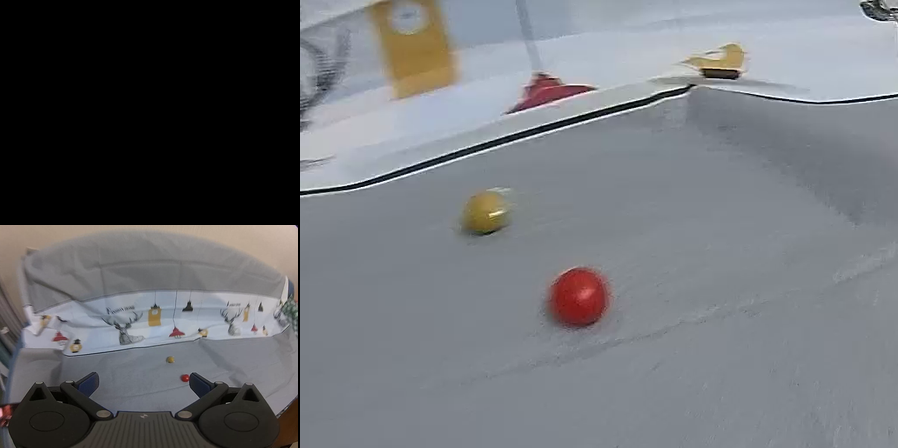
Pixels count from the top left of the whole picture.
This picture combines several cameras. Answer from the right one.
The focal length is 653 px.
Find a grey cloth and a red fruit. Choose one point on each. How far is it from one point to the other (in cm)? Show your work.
Grey cloth: at (776, 338), depth ≈ 32.3 cm
Red fruit: at (577, 297), depth ≈ 33.3 cm
Offset across the image ≈ 10.3 cm
Depth offset = 33.3 - 32.3 = 1.0 cm
Distance = √(offset across the image² + depth offset²) = √(10.3² + 1.0²) = 10.3 cm
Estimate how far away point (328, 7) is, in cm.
47.7
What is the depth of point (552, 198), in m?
0.417
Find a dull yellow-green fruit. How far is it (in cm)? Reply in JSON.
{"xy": [486, 213], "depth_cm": 39.3}
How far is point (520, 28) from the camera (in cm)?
52.5
